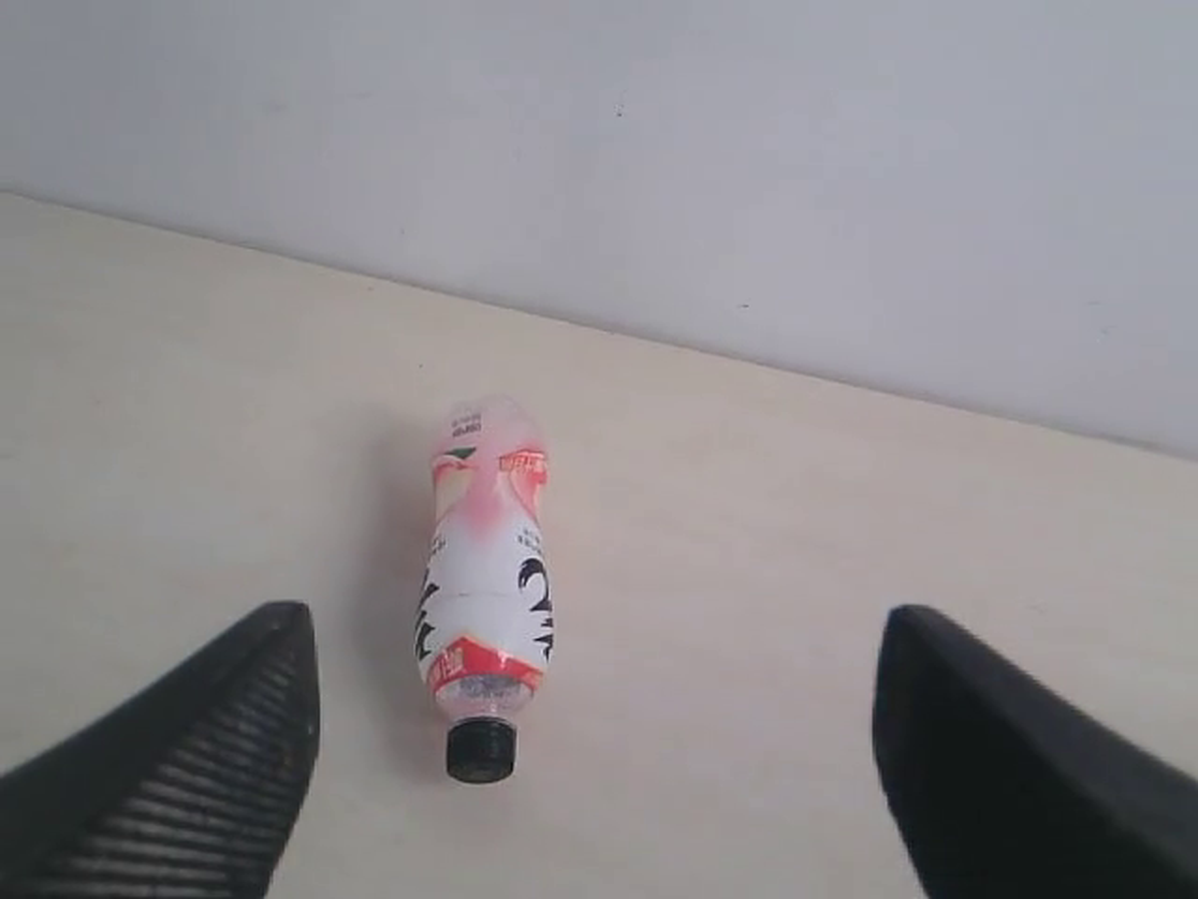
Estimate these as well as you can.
The bottle at 489,583 has a width of 6.4 centimeters.
Tip to tip, the bottle at 489,583 measures about 20.3 centimeters.
Looking through the camera, the bottle at 489,583 is about 44.2 centimeters away.
